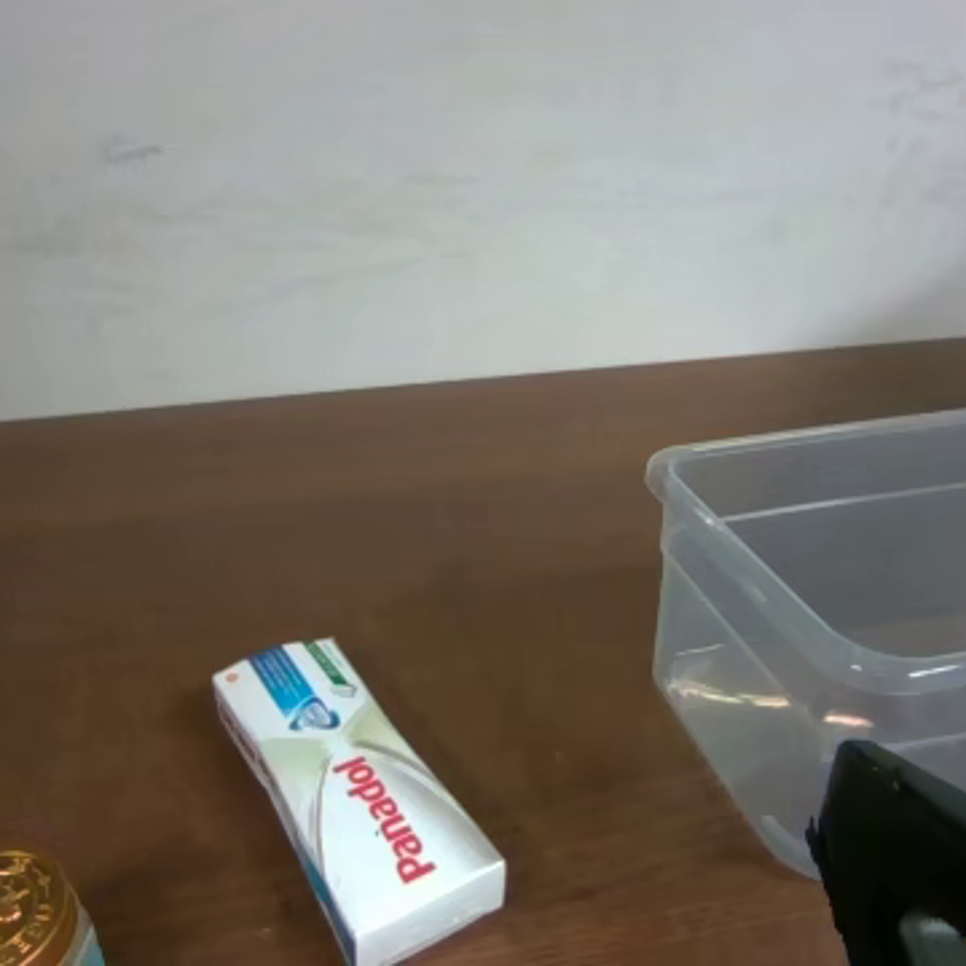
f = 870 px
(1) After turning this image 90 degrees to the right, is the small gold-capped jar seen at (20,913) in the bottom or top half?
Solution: Top.
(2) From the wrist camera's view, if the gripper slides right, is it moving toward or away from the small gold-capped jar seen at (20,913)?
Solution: Away from.
